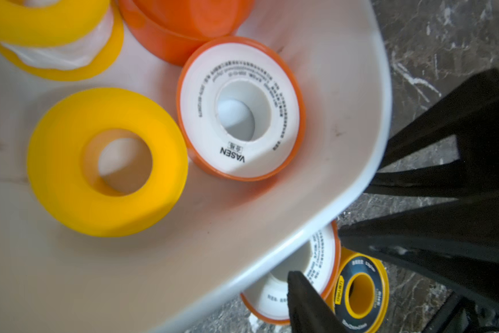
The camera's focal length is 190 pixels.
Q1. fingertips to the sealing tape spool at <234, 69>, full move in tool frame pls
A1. left by 0.1 cm, up by 8.7 cm, forward by 5.1 cm

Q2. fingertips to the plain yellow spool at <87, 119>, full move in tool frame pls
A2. left by 6.0 cm, up by 7.0 cm, forward by 1.5 cm

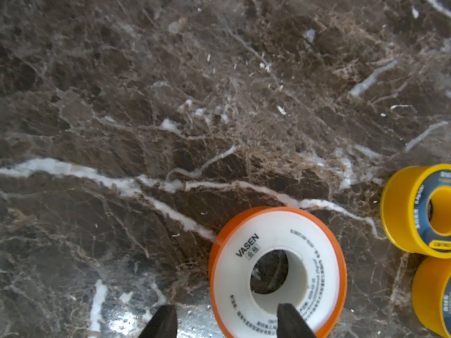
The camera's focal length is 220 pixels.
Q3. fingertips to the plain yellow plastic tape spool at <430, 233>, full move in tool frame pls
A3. right by 12.4 cm, up by 0.8 cm, forward by 4.4 cm

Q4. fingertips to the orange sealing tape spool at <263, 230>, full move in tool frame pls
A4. right by 1.9 cm, up by 2.1 cm, forward by 2.9 cm

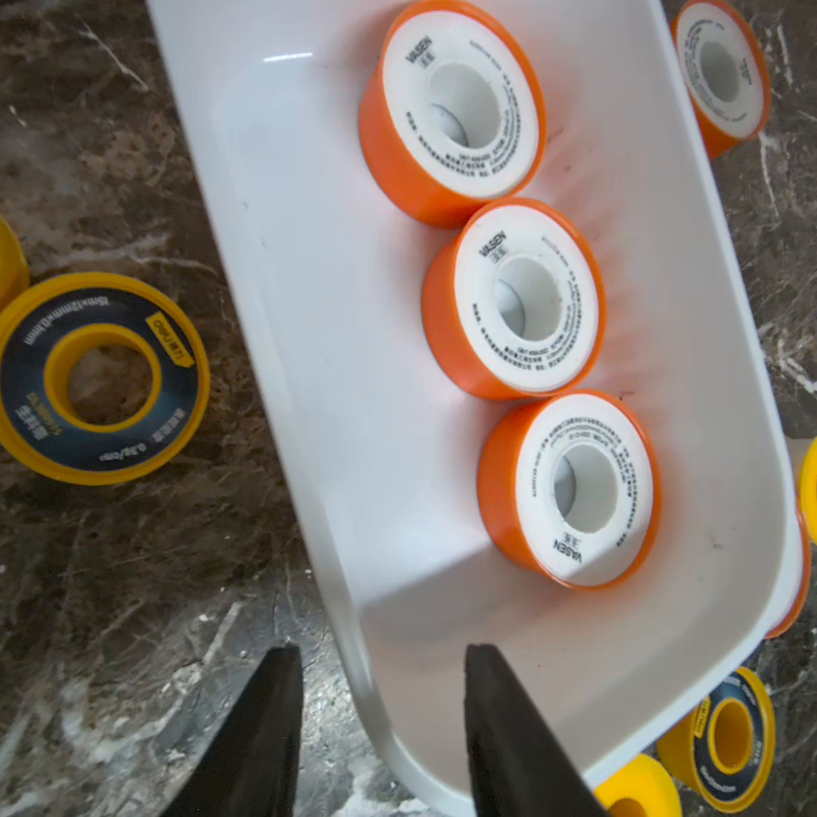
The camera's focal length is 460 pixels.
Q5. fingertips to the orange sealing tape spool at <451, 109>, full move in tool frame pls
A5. right by 2.8 cm, up by 10.4 cm, forward by 14.6 cm

